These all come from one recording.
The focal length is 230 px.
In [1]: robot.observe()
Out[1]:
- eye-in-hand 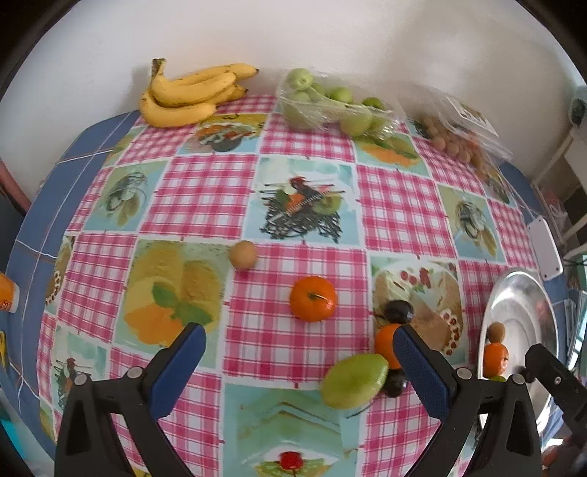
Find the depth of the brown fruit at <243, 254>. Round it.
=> The brown fruit at <243, 254> sits about 0.19 m away.
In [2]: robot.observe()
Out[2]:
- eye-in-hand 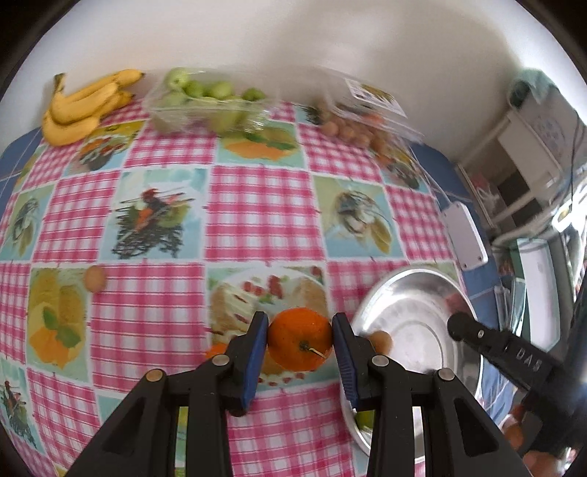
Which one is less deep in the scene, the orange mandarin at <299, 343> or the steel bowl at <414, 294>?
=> The orange mandarin, by the look of it.
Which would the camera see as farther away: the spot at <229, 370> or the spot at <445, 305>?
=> The spot at <445, 305> is further.
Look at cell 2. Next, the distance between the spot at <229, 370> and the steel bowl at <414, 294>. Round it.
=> That's roughly 0.25 m.
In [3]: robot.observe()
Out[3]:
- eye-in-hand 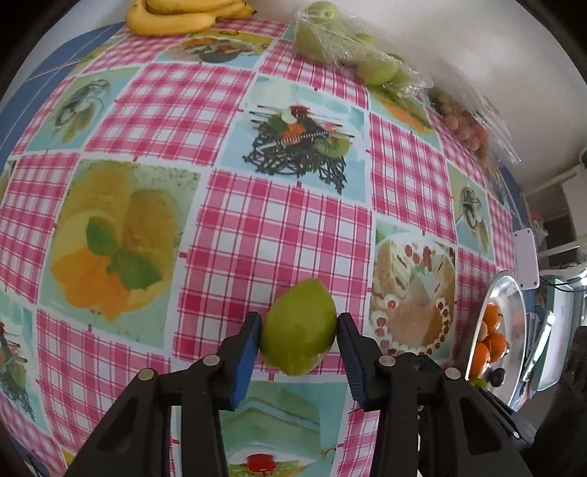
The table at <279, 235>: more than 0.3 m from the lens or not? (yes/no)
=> no
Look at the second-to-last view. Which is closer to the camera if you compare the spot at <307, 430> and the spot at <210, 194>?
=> That would be the spot at <307, 430>.
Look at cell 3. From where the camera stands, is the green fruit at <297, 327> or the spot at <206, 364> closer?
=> The spot at <206, 364> is closest.
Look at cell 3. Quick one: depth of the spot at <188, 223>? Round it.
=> 0.13 m from the camera.
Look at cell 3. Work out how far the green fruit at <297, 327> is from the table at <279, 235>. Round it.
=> roughly 0.06 m
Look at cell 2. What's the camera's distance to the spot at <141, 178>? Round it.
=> Roughly 0.21 m.
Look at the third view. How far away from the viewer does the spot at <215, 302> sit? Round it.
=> That's 0.13 m.
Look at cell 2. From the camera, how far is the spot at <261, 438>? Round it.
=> Estimated at 0.15 m.
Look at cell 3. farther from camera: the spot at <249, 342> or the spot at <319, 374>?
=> The spot at <319, 374> is further away.
